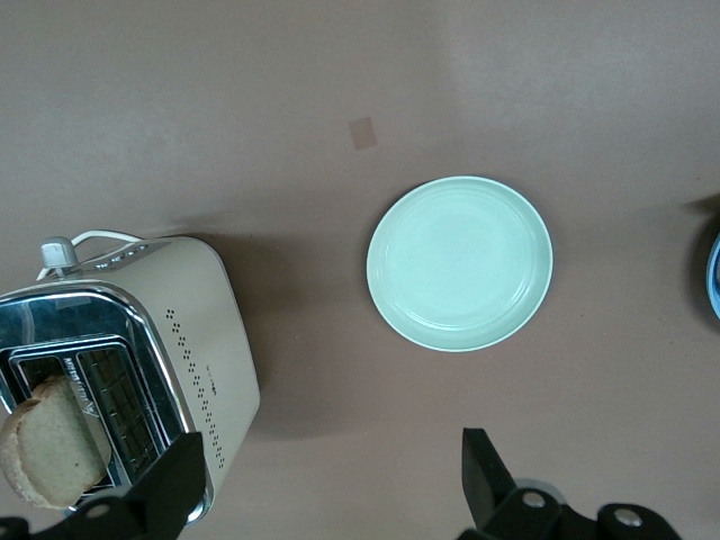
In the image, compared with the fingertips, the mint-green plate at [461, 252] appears higher.
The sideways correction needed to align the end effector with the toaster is 165 millimeters left.
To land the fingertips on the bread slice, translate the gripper 244 millimeters left, 106 millimeters down and 181 millimeters forward.
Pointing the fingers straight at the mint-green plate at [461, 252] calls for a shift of 119 millimeters right and 59 millimeters up.
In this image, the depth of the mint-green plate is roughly 483 millimeters.
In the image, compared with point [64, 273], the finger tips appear lower.
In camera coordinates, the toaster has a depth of 337 millimeters.
